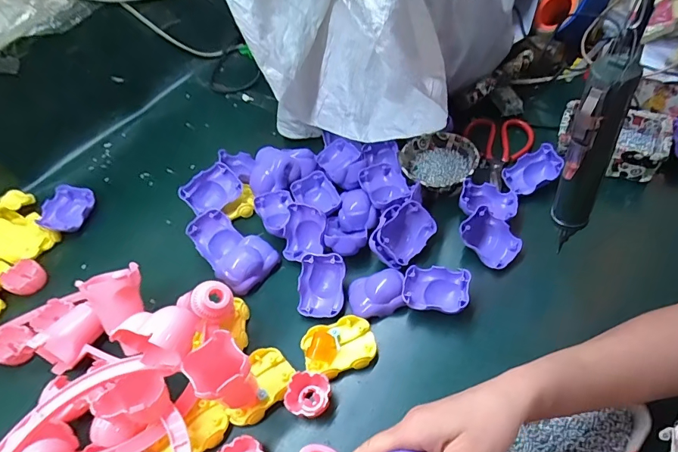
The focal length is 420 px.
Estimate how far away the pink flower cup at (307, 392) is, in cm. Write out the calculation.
Edges: (305, 370), (306, 418)
Physical span ≈ 5.3 cm
Apparent span = √((306 - 305)² + (418 - 370)²) = 48 px
Depth = focal length × physical span / apparent span = 420 × 5.3 / 48 = 46.4 cm
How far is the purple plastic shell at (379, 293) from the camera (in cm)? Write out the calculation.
Edges: (347, 292), (403, 292)
Physical span ≈ 7.0 cm
Apparent span = 403 - 347 = 56 px
Depth = focal length × physical span / apparent span = 420 × 7.0 / 56 = 52.5 cm
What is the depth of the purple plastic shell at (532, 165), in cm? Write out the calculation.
Edges: (507, 188), (560, 156)
Physical span ≈ 9.1 cm
Apparent span = √((560 - 507)² + (188 - 156)²) = 62 px
Depth = focal length × physical span / apparent span = 420 × 9.1 / 62 = 61.6 cm
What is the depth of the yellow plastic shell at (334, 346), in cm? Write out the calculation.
Edges: (304, 358), (374, 335)
Physical span ≈ 8.7 cm
Apparent span = √((374 - 304)² + (358 - 335)²) = 74 px
Depth = focal length × physical span / apparent span = 420 × 8.7 / 74 = 49.4 cm
